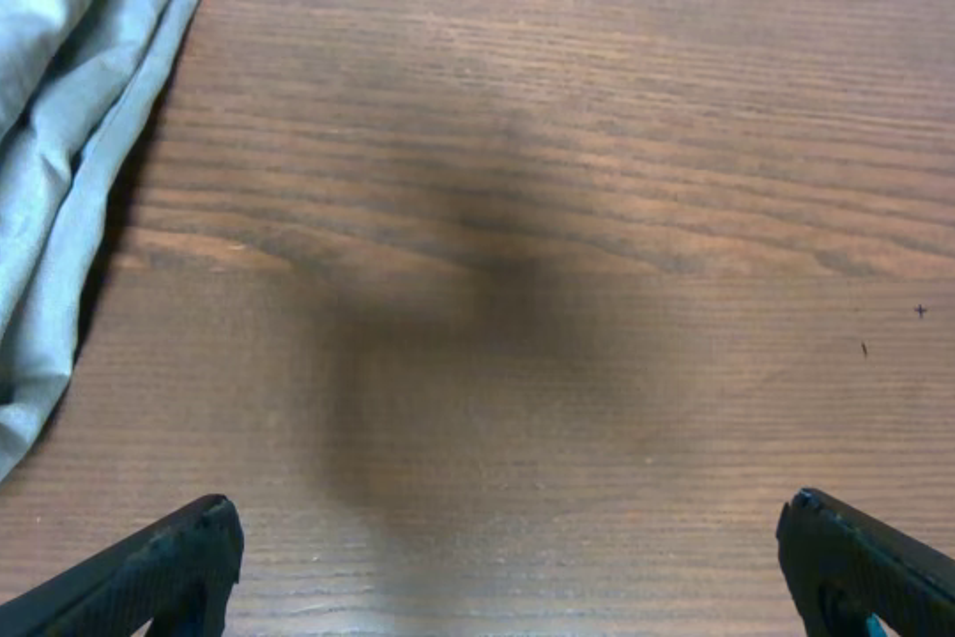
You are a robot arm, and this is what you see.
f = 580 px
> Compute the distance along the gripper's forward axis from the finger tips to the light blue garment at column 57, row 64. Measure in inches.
Roughly 6.8 in.
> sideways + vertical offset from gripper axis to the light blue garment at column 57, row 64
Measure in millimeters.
Move 178 mm to the left and 64 mm up.
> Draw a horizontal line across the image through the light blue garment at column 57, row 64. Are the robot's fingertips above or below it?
The robot's fingertips appear below the light blue garment at column 57, row 64 in the image.
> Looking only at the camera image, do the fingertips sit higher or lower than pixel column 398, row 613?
The fingertips are higher in the camera image.
